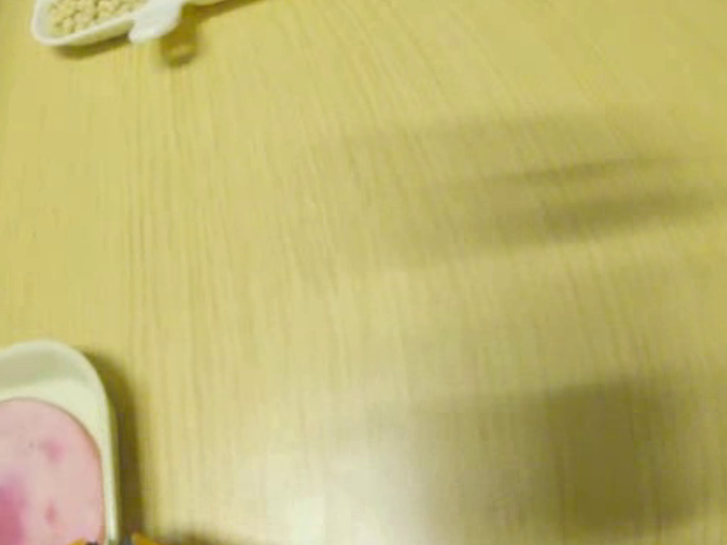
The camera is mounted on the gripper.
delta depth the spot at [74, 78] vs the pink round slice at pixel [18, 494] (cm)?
9.8
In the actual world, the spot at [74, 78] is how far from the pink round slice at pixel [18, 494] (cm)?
22.0
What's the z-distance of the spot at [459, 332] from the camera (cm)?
16.0
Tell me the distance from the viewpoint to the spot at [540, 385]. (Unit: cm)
14.9
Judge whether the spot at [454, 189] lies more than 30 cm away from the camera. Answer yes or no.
No
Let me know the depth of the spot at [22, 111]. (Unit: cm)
24.0
